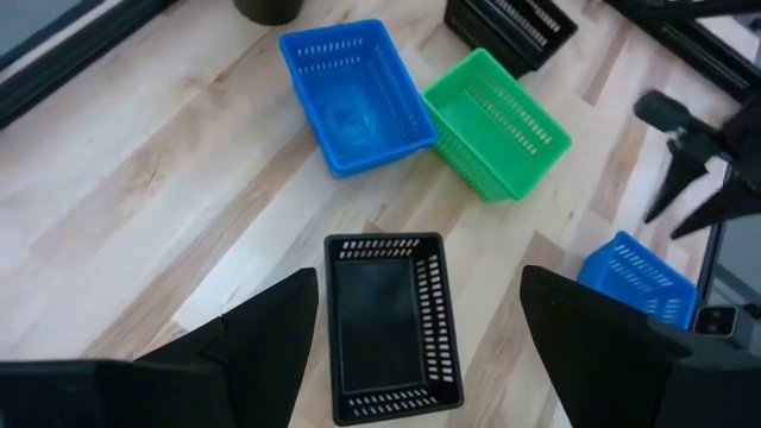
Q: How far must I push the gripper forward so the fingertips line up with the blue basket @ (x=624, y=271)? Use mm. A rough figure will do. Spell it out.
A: three hundred thirteen millimetres
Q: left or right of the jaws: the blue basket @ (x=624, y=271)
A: right
